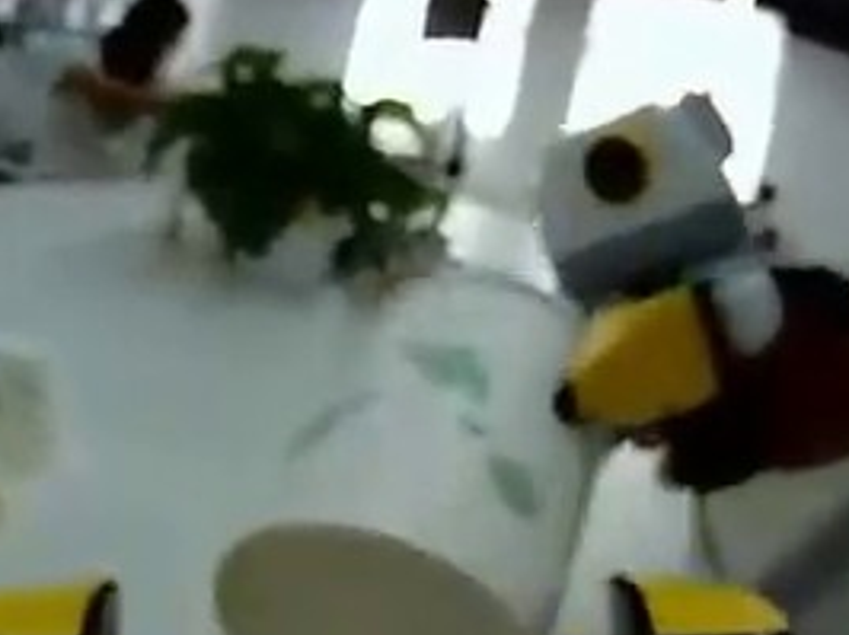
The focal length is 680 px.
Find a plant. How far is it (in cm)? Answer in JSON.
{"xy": [282, 151], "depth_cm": 77.0}
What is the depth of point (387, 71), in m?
5.854
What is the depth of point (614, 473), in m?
0.578
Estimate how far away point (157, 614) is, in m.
0.324
